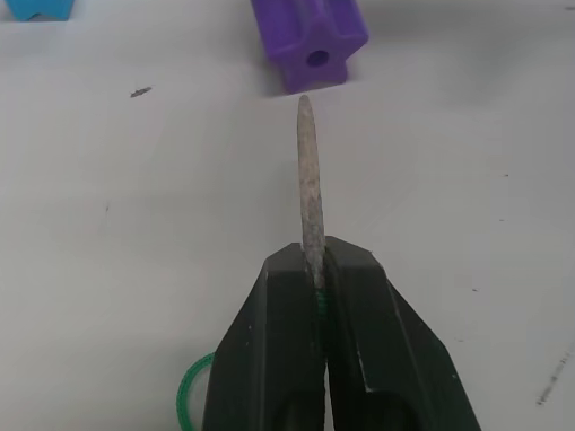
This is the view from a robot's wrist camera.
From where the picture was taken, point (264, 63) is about 157 millimeters away.
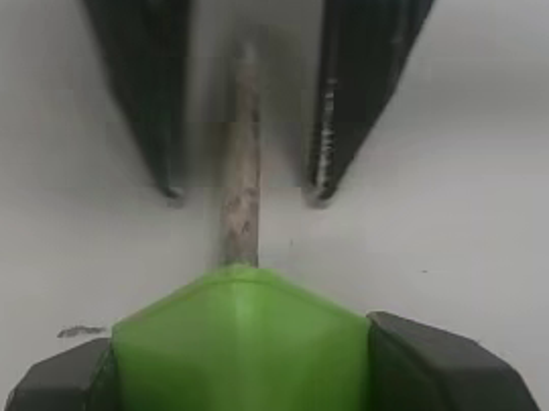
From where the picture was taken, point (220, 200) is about 110 millimeters away.
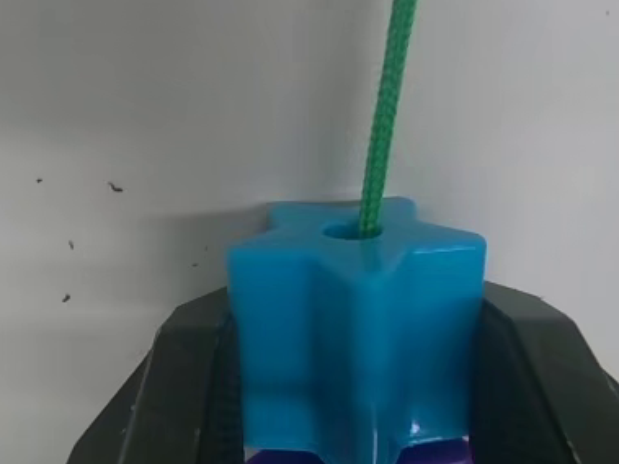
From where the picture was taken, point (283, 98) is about 95 millimeters away.
